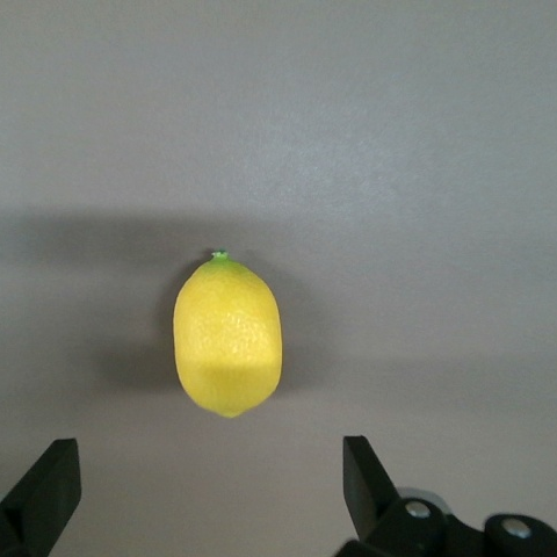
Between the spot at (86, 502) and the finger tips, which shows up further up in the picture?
The finger tips.
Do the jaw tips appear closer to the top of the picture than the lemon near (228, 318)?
No.
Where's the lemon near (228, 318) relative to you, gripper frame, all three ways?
0.2 inches to the right, 1.3 inches up and 2.6 inches forward.
